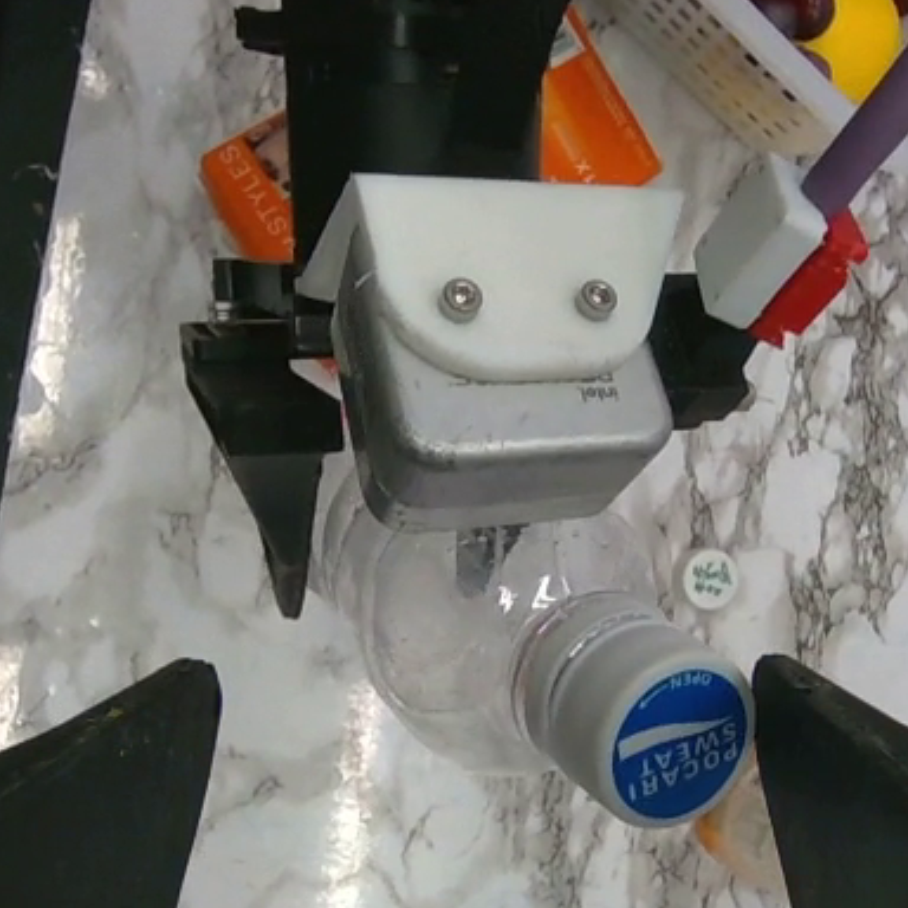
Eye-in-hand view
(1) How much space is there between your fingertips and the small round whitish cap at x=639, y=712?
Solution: Estimated at 2.7 cm.
